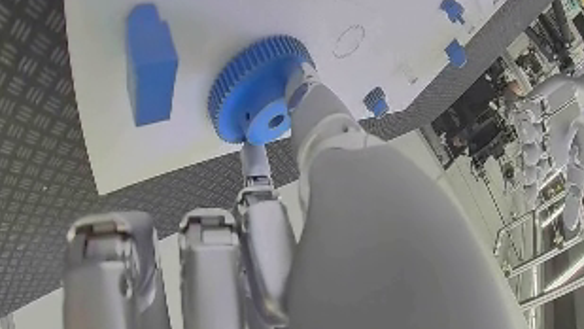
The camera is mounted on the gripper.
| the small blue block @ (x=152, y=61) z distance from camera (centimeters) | 5.8 |
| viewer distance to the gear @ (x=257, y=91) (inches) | 4.8 |
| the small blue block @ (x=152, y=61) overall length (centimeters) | 3.3 |
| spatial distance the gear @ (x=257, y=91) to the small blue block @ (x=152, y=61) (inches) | 2.7 |
